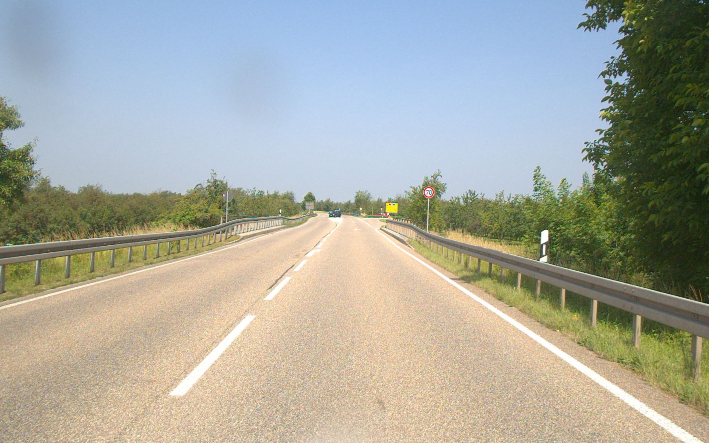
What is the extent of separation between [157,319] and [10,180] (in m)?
8.28

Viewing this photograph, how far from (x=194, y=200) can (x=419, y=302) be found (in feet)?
190

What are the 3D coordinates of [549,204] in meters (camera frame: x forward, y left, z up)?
(23.21, -7.10, 0.59)

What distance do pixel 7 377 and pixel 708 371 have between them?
7.27 meters

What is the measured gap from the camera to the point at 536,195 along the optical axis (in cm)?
2406

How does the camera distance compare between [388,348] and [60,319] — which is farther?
[60,319]

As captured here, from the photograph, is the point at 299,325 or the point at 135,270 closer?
the point at 299,325

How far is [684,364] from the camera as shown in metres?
7.63

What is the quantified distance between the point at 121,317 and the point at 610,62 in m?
10.9

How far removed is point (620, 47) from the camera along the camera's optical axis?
38.3 feet

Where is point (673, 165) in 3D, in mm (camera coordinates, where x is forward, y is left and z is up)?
(10043, -5039, 851)

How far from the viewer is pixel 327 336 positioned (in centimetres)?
804

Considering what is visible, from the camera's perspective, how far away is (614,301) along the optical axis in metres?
8.07

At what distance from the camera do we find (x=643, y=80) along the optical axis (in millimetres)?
12217

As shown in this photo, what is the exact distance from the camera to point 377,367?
650 centimetres

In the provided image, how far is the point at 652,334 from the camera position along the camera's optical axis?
30.8ft

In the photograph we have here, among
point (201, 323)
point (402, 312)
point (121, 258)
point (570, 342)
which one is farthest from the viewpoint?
point (121, 258)

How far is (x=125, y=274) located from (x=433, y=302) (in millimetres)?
7806

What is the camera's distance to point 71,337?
302 inches

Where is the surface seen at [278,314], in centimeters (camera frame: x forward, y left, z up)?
(979, 117, -134)

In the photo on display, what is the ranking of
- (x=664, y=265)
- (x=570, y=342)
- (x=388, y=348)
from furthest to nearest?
(x=664, y=265) → (x=570, y=342) → (x=388, y=348)

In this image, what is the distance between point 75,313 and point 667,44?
9912 mm
